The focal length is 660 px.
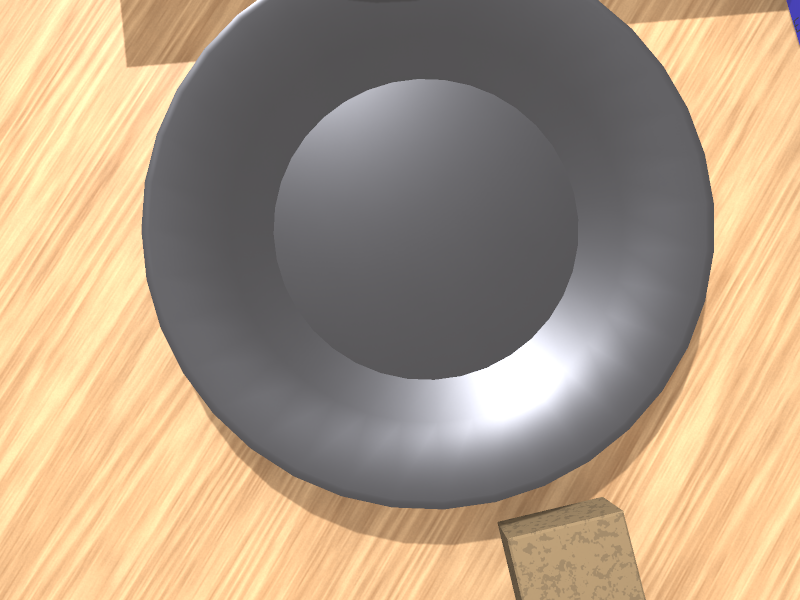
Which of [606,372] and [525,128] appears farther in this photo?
[525,128]

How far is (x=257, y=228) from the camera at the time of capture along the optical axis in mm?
273

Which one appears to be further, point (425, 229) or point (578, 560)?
point (425, 229)

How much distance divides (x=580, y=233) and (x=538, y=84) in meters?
0.065

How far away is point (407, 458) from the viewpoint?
25.5 cm

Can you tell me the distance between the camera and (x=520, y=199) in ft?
0.907

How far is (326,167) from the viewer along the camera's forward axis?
10.93 inches

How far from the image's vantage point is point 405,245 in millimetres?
275

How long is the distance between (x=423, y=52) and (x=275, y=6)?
62 millimetres

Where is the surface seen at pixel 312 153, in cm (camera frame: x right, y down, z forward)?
(-3.7, -6.1, 27.8)

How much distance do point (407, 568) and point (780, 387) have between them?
170mm

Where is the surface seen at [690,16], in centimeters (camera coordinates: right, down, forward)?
(12.6, -12.3, 28.8)

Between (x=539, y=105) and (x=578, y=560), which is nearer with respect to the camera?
(x=578, y=560)

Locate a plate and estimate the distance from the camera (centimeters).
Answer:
(428, 240), 27.5 centimeters

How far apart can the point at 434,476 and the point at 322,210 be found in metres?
0.116

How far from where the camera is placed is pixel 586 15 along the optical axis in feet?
0.869

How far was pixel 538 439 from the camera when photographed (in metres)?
0.254

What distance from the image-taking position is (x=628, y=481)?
0.888 feet
